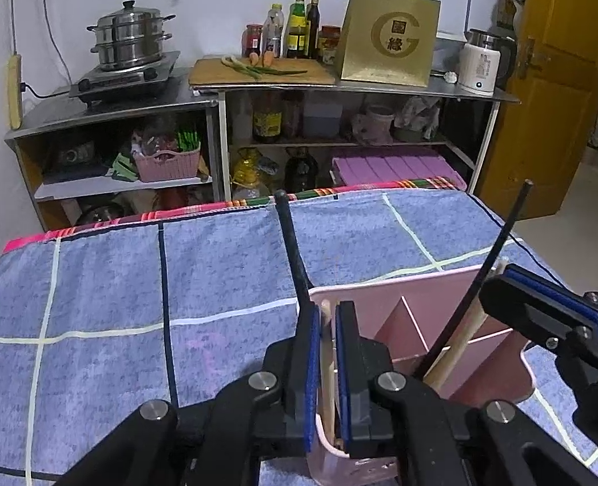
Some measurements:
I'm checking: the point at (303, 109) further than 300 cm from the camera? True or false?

False

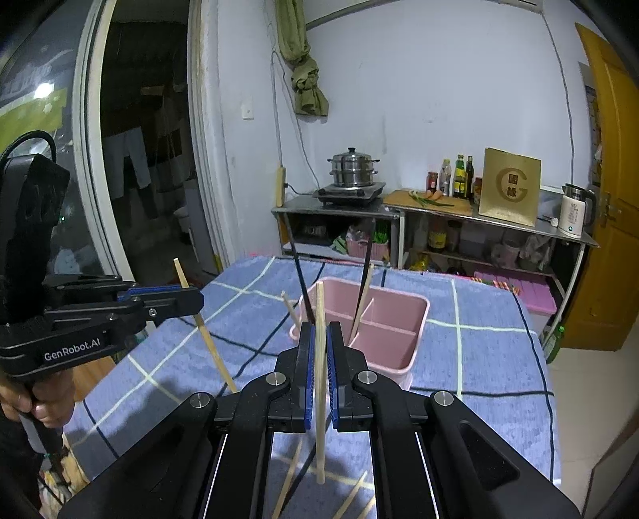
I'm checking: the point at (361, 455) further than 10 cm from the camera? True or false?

True

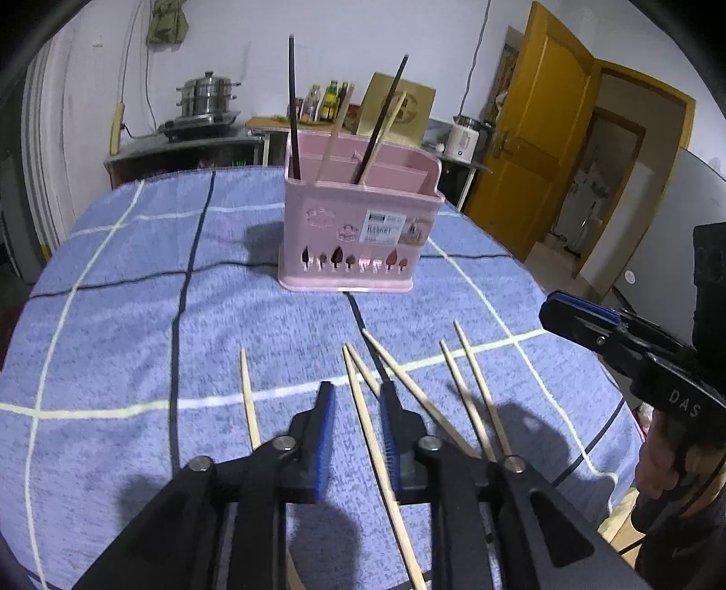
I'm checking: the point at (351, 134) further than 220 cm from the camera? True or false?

False

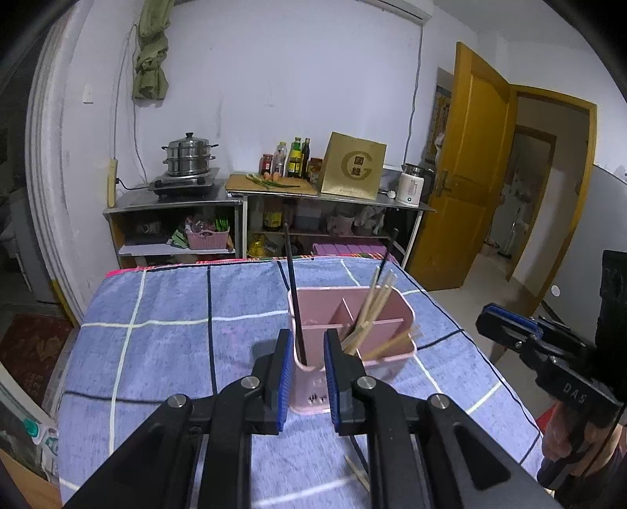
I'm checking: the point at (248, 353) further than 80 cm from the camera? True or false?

False

